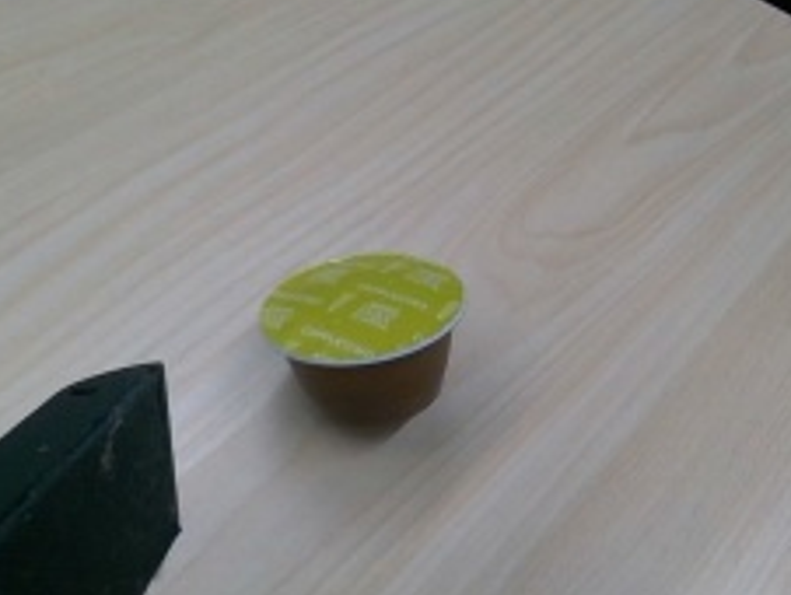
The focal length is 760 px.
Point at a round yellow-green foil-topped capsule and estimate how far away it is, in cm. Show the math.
Position in the image: (362, 313)
Endpoints: (263, 306), (445, 357)
Apparent size = √((445 − 263)² + (357 − 306)²) = 189 px
Real size ≈ 5.0 cm
Distance = focal length × real size / apparent size = 760 × 5.0 / 189 = 20.1 cm
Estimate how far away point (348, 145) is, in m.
0.28
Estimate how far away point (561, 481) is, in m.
0.22
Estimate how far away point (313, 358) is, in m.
0.18
